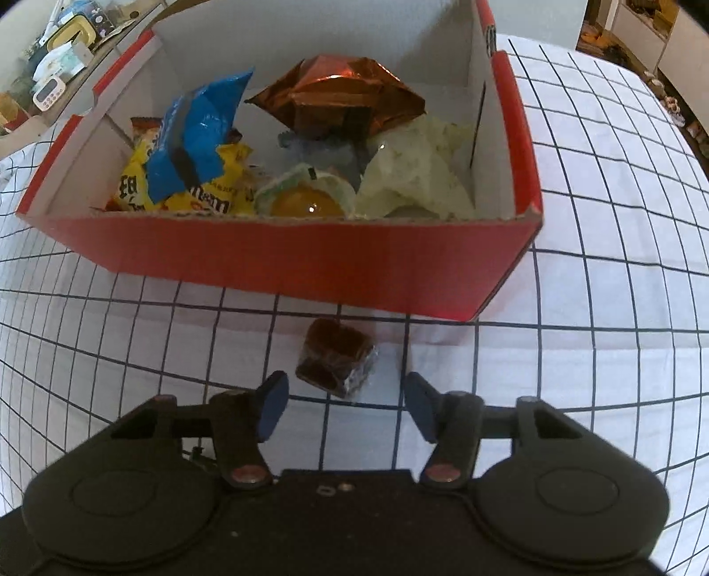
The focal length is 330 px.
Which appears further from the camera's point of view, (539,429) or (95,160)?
(95,160)

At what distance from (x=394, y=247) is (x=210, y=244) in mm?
66

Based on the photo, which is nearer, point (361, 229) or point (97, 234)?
point (361, 229)

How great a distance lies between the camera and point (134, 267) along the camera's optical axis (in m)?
0.19

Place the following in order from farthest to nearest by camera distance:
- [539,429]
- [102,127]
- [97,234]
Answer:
[102,127] → [97,234] → [539,429]

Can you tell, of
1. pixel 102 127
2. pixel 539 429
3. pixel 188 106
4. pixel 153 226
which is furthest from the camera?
pixel 102 127

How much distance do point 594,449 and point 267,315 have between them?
0.17 meters

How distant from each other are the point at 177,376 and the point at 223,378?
35 mm

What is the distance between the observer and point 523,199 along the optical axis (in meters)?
0.08

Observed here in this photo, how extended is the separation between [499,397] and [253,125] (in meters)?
0.27

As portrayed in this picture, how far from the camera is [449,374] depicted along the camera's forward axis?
16.2 cm

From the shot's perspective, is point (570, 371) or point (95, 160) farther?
point (95, 160)

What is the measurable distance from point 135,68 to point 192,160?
161mm

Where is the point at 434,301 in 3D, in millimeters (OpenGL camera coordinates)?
(37, 0, -140)

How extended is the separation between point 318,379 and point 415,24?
0.25m

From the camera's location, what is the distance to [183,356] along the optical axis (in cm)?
19.0

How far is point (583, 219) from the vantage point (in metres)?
0.17

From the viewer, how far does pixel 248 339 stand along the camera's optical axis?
0.19 meters

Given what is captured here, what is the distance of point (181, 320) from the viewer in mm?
197

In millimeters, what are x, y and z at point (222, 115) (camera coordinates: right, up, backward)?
(-70, 103, -153)

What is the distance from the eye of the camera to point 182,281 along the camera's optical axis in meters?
0.21

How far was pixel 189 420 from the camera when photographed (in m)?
0.08

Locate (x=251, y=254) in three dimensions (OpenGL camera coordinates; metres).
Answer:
(-0.034, 0.017, -0.114)
